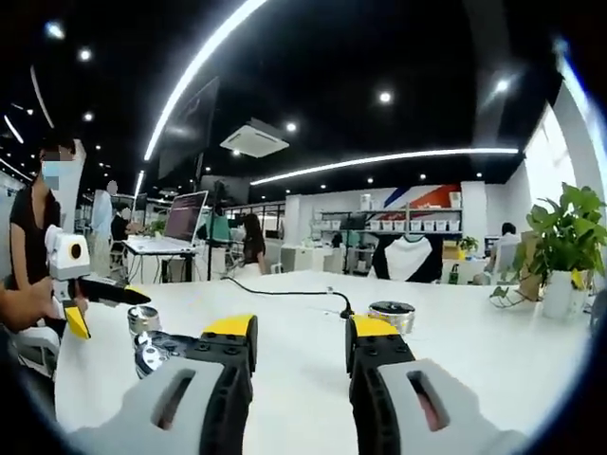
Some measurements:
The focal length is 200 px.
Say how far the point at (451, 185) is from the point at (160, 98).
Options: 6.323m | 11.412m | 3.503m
6.323m
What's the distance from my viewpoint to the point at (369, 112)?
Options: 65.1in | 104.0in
104.0in
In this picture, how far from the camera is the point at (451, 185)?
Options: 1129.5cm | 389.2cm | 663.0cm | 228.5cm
389.2cm
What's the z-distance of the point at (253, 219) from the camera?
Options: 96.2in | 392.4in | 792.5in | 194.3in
96.2in
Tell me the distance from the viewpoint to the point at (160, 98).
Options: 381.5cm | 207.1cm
207.1cm
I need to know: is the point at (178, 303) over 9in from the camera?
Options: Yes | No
Yes
